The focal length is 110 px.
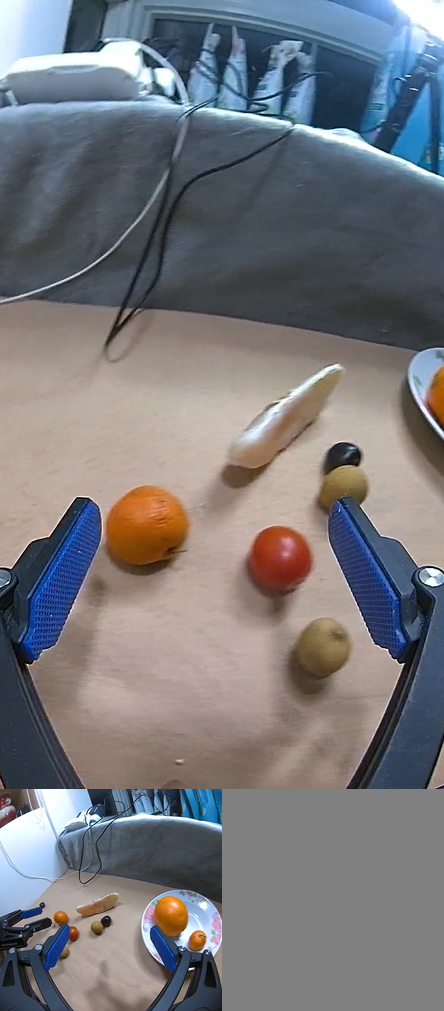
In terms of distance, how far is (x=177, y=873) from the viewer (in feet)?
0.73

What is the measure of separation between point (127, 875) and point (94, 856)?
5.36 inches

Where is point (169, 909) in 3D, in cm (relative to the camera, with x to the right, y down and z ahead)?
(9.6, 1.5, 15.3)

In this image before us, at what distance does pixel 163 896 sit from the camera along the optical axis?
0.22 meters

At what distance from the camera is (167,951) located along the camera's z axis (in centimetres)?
7.0

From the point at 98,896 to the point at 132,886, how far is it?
0.10 m

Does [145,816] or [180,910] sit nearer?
[180,910]

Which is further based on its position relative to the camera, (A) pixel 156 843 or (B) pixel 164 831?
(A) pixel 156 843

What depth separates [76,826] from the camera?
31.6 centimetres

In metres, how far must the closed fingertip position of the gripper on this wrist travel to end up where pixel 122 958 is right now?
0.09

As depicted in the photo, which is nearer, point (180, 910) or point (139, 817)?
point (180, 910)

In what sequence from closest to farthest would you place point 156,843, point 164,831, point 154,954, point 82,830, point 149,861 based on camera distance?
point 154,954, point 164,831, point 156,843, point 149,861, point 82,830

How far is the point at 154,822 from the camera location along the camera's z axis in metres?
0.17

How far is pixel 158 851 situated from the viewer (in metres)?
0.21

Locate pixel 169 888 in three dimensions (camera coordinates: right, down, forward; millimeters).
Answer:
(165, -32, 264)

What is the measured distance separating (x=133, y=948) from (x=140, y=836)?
24.5 cm

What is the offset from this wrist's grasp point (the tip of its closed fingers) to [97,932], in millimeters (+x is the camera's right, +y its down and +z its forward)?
(-27, 35, 82)

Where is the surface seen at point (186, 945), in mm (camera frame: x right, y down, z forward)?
(142, 86, 146)

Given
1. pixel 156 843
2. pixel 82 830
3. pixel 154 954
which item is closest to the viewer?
pixel 154 954

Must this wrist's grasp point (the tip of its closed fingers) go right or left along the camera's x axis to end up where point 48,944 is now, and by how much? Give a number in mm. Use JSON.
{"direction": "left", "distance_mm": 52}

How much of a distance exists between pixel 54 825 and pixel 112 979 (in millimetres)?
587

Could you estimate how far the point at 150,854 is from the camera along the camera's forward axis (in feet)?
0.77

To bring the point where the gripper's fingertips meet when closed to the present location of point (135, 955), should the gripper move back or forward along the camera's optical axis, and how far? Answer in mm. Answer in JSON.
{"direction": "forward", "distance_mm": 40}

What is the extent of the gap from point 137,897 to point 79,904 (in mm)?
171

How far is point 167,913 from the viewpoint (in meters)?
0.15

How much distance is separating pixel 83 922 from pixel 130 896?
0.14 meters

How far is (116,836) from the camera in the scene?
0.812 feet
